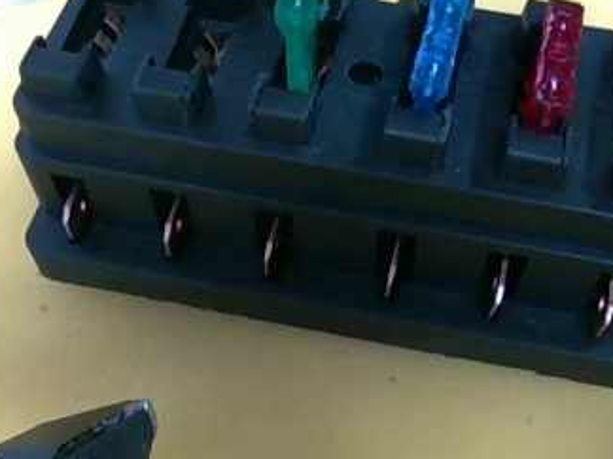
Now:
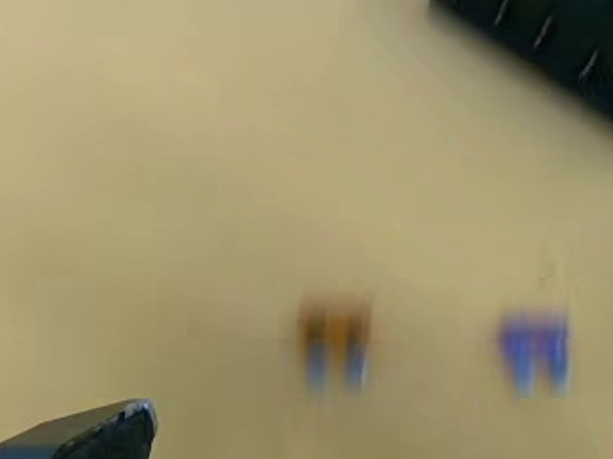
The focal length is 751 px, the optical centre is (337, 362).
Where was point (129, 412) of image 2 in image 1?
on the gripper
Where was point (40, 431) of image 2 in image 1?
on the gripper
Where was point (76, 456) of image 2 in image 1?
on the gripper
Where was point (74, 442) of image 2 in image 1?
on the gripper
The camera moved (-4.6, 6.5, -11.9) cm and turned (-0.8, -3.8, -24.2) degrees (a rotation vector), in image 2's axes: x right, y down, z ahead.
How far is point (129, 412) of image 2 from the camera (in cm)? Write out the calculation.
Match in image 1: it moves with the camera, so can't triangulate
Estimated depth ~ 9.3 cm
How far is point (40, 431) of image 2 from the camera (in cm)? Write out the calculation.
Match in image 1: it moves with the camera, so can't triangulate
Estimated depth ~ 8.1 cm
